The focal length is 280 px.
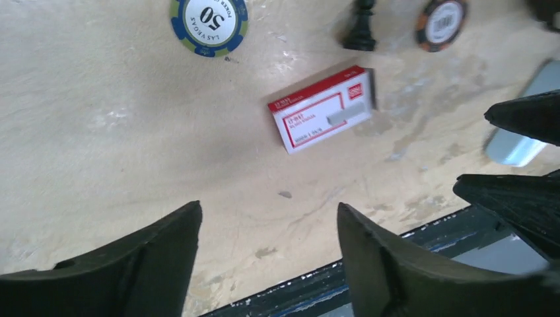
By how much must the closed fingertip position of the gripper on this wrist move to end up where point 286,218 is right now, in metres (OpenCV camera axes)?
(0.010, 0.029, 0.118)

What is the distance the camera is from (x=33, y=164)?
164mm

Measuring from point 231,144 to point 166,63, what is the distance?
67 mm

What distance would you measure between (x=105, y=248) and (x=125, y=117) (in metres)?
0.103

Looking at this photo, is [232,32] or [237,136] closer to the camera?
[232,32]

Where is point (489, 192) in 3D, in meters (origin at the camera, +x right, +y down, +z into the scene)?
(0.105, 0.016, 0.144)

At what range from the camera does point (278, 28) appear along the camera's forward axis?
0.164m

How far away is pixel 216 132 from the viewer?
0.624 ft

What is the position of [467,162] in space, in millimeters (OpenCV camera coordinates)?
(202, 2, 312)

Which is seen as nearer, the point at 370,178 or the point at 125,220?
the point at 125,220

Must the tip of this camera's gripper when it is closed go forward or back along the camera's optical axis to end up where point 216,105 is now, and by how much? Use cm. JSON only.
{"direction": "forward", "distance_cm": 3.1}

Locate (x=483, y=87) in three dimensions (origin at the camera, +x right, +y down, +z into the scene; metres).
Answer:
(0.177, -0.065, 0.249)

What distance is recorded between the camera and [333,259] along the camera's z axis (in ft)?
1.118

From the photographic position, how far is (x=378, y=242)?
91mm

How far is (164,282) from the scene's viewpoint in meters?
0.100

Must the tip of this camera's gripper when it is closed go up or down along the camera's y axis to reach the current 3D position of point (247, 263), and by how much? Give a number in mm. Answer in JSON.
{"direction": "down", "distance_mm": 80}

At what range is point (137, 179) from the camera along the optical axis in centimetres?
19.1

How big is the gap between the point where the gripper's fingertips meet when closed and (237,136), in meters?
0.069

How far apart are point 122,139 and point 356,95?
0.152 metres

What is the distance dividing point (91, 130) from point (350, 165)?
0.194 metres

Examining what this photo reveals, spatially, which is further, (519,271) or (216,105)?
(519,271)

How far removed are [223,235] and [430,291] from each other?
8.53 inches

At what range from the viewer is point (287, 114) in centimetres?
18.2

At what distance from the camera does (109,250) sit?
0.083m

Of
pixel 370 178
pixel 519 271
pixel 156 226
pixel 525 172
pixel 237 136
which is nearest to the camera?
pixel 156 226

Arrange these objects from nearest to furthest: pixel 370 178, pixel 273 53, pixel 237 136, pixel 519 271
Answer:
1. pixel 273 53
2. pixel 237 136
3. pixel 370 178
4. pixel 519 271

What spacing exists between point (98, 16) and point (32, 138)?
0.079 metres
